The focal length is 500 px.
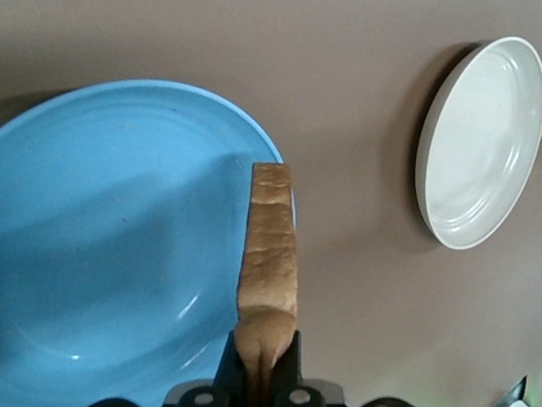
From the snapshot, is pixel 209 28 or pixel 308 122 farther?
pixel 308 122

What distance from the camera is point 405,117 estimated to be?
0.391 meters

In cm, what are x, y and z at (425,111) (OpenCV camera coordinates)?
(12.9, -7.7, 40.5)

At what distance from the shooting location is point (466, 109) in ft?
1.416

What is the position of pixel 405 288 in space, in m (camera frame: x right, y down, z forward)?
(0.128, 0.080, 0.474)

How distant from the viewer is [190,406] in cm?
11.8

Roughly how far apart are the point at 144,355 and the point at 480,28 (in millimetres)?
371

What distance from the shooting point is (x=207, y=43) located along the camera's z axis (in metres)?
0.263

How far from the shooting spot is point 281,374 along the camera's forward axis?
136 mm

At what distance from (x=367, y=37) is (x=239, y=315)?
0.247 m

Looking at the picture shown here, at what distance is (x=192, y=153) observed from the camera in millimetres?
275

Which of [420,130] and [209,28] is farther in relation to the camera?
[420,130]

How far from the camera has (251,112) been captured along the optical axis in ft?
0.971

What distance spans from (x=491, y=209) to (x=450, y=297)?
10.8 centimetres

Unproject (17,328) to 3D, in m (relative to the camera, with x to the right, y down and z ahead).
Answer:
(-0.120, 0.059, 0.244)

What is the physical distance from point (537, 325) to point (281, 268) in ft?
2.440

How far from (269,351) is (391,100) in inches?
10.84

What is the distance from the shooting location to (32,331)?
0.250 m

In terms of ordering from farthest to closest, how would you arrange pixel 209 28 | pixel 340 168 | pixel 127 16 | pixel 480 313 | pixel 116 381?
pixel 480 313 > pixel 340 168 > pixel 116 381 > pixel 209 28 > pixel 127 16

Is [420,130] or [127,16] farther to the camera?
[420,130]

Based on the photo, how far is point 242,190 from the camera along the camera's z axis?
30.1cm

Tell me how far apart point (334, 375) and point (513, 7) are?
37.3 centimetres

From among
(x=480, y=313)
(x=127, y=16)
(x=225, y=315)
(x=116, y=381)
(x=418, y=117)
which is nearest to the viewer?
(x=127, y=16)
